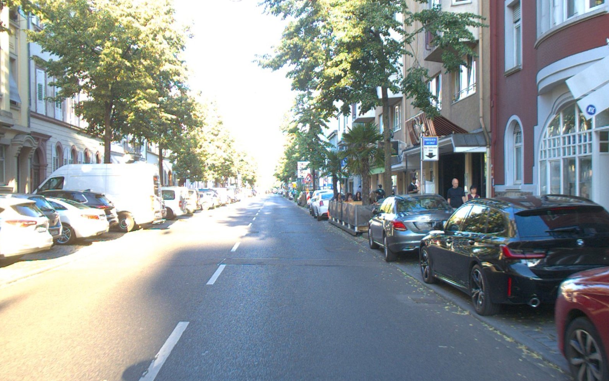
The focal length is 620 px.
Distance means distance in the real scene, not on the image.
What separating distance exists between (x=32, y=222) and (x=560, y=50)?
12971mm

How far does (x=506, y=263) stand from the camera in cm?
743

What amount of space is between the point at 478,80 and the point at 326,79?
7.65 meters

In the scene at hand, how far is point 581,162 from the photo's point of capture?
59.4ft

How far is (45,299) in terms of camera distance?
9.51m

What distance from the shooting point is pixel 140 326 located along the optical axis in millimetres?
7245

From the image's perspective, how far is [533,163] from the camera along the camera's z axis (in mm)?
18448

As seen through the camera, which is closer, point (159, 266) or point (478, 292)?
point (478, 292)

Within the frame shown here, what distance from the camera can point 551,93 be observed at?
17277 millimetres

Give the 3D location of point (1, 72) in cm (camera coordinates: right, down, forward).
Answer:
(-1271, -471, 2580)

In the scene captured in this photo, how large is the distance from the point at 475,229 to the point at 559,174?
9914 mm

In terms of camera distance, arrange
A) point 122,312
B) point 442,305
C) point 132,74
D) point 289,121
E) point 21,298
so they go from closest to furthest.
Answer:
1. point 122,312
2. point 442,305
3. point 21,298
4. point 132,74
5. point 289,121

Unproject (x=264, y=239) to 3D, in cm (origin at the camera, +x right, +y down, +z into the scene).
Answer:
(-134, 154, 2057)

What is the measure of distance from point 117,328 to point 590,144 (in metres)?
12.3

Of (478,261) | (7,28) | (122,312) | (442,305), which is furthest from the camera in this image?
(7,28)

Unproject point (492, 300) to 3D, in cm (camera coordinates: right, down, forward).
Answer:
(231, 129, 771)

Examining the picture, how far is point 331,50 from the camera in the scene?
19197 mm

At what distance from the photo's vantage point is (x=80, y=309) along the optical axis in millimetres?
8393

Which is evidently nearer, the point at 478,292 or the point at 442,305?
the point at 478,292

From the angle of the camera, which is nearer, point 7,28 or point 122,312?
point 122,312

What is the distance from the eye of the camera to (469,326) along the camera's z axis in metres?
7.53

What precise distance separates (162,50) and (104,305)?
16540 mm

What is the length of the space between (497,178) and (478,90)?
3593mm
